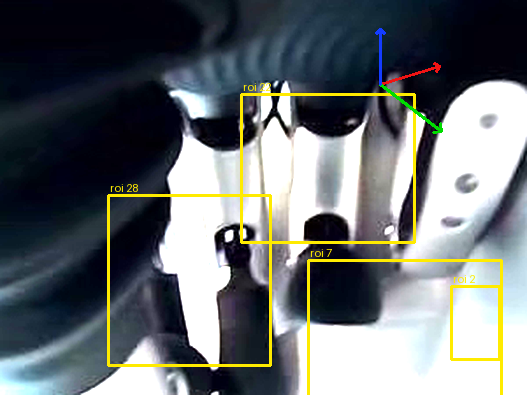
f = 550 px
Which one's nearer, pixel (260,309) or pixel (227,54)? Pretty sure it's pixel (227,54).
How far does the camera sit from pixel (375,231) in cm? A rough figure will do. About 13 cm.
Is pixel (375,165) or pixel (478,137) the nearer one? Pixel (478,137) is closer.
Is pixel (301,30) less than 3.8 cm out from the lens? No
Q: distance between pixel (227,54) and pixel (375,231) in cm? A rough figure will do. Estimated: 6 cm.
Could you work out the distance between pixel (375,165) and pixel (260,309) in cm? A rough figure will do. 4 cm or so.
